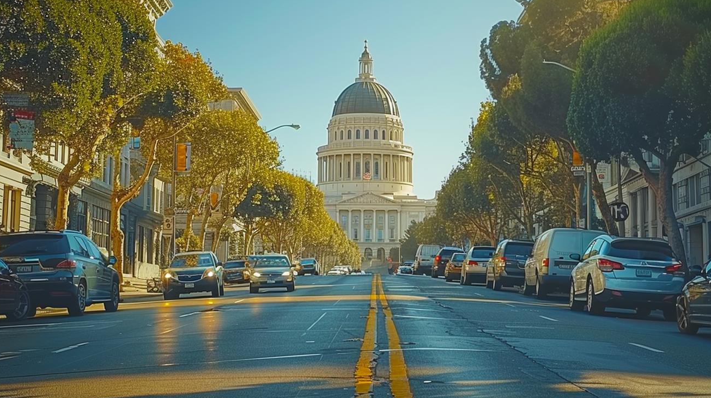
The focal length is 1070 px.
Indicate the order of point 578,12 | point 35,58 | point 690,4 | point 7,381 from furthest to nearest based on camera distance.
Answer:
1. point 578,12
2. point 690,4
3. point 35,58
4. point 7,381

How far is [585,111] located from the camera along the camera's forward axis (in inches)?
1292

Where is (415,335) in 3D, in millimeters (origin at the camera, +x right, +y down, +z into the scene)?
(869, 1975, 15513)

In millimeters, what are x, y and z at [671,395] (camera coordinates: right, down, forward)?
(2777, 1724, 9367)

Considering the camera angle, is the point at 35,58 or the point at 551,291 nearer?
the point at 35,58

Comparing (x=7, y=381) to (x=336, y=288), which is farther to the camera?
(x=336, y=288)

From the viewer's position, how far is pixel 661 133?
30.9m

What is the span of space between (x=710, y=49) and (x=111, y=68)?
1529 cm

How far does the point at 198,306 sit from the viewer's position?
2649 cm

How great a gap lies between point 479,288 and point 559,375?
30.1 metres

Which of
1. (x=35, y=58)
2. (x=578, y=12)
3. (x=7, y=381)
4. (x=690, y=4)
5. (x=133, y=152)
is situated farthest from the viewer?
(x=133, y=152)

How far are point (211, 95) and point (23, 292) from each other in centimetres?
2354

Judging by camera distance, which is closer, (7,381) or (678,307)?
(7,381)

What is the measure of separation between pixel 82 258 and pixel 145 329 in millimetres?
5607

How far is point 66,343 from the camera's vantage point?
1510 centimetres

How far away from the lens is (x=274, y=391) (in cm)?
933

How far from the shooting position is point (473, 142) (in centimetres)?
5870

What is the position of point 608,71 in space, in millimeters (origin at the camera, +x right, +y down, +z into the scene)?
(7265, -3680, 30690)

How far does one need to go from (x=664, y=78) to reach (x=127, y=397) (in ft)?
77.9

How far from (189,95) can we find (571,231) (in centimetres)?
1492

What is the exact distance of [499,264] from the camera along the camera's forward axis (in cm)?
3733

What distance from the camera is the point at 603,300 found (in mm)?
22245

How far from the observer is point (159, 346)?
14.3 metres
